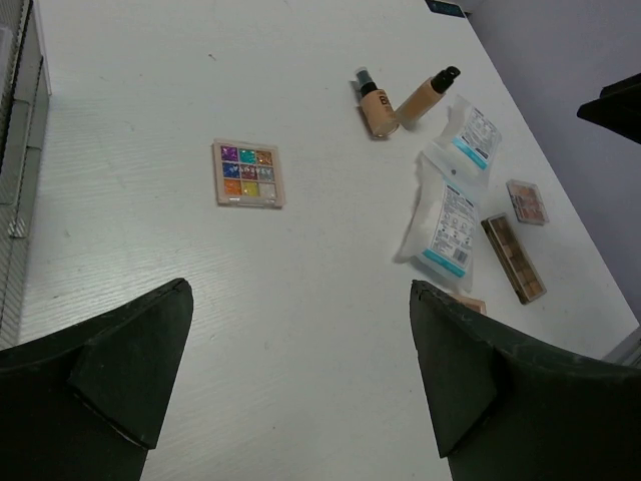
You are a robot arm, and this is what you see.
What's the approach-axis offset to the beige bottle located at (379, 114) from the fingertips? Tell me briefly.
Close to 14.5 inches.
Is the beige bottle located at (379, 114) further left than the gripper is? Answer yes or no.
no
whats the distance to the small pinkish palette located at (247, 167) from the gripper fingers
Tell me briefly.
Looks like 11.3 inches.
